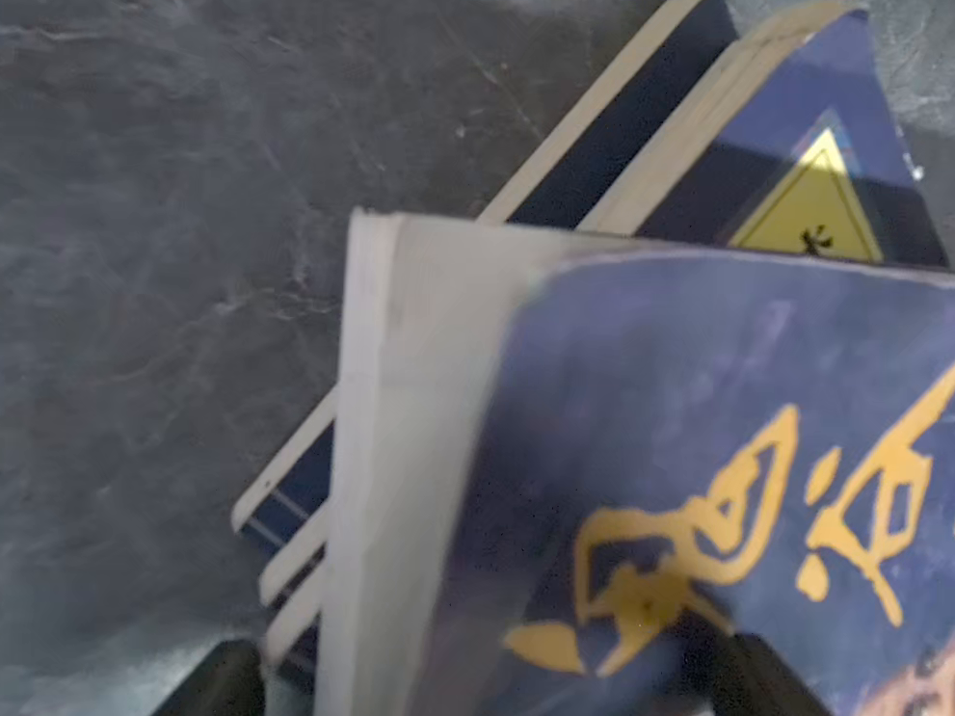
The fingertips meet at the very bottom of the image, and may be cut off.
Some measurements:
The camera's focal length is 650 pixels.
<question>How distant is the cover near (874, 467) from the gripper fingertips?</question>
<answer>69 millimetres</answer>
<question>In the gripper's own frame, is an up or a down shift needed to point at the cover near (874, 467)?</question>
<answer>up</answer>
